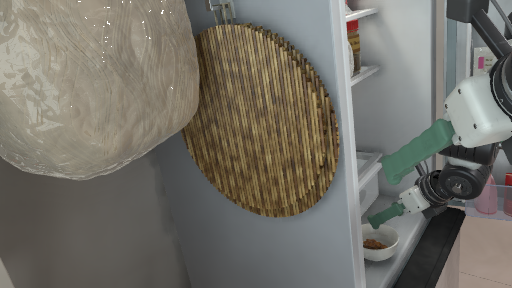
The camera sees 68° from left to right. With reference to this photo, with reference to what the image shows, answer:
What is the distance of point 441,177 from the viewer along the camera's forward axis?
68.4cm

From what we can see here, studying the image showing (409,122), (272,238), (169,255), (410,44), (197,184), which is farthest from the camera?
(169,255)

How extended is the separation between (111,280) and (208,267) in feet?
0.85

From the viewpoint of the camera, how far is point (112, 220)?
100.8 cm

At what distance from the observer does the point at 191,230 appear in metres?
1.03

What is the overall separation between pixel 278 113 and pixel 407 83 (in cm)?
56.5

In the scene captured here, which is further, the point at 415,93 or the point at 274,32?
the point at 415,93

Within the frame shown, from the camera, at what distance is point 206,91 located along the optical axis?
74.8 cm

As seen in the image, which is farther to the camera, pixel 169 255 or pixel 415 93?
pixel 169 255

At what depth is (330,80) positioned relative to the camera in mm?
607

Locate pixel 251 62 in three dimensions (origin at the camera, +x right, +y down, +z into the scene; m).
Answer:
(-0.008, -0.140, 0.653)

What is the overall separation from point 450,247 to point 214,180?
650 mm

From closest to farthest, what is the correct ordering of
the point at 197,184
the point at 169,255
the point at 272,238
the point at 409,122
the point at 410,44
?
the point at 272,238, the point at 197,184, the point at 410,44, the point at 409,122, the point at 169,255

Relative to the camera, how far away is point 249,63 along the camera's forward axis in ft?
2.16

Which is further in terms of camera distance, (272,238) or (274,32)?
(272,238)

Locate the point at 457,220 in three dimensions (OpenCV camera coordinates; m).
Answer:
(0.580, 0.220, 1.097)

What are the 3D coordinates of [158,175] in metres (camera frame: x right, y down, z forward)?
(-0.284, 0.092, 1.111)

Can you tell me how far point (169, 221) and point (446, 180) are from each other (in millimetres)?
789

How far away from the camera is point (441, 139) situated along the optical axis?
0.33 metres

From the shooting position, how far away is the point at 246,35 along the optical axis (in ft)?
2.09

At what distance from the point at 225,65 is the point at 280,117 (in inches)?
5.60

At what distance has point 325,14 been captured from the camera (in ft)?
1.88

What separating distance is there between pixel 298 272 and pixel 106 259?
51.9 cm
